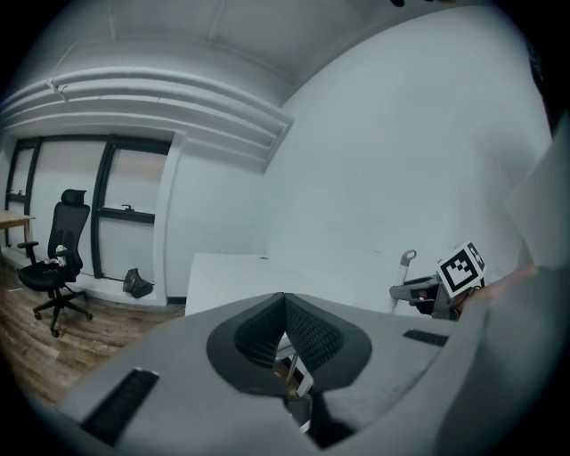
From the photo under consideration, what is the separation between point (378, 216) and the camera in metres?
0.473

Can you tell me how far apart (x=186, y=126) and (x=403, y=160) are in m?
1.792

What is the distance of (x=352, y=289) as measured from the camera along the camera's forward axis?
0.524 metres

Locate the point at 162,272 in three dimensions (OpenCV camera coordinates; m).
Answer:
(-1.257, 0.466, 1.057)

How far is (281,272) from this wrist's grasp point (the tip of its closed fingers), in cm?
73.1

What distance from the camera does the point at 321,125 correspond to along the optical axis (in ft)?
2.644

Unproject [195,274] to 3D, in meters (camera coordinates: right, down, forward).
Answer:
(-0.432, 0.228, 0.559)

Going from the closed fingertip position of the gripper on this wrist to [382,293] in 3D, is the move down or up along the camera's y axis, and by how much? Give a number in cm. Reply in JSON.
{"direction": "down", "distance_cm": 19.7}

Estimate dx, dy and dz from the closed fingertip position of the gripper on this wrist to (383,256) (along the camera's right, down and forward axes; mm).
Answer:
(365, 59, 331)

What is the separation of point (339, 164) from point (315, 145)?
0.297 metres

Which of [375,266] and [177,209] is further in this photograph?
[177,209]

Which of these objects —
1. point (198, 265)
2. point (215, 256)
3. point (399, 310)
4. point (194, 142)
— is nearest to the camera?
point (399, 310)

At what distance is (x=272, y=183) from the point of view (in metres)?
1.308

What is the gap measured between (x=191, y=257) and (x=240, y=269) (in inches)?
34.54

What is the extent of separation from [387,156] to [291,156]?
80.6 centimetres

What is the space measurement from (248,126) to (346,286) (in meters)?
1.698

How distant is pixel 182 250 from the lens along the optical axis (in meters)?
1.179

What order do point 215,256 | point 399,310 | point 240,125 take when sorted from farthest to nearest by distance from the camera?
1. point 240,125
2. point 215,256
3. point 399,310

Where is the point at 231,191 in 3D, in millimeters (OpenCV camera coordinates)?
(-591, -390, 1385)

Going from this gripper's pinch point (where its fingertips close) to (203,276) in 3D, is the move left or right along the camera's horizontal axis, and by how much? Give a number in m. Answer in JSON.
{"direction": "left", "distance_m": 0.397}

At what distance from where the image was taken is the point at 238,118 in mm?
1153

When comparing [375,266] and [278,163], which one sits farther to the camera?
[278,163]

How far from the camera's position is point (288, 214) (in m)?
1.016

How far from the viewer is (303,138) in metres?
0.969

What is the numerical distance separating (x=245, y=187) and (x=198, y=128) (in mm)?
845

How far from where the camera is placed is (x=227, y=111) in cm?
98.3

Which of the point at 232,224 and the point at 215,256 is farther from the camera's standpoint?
the point at 232,224
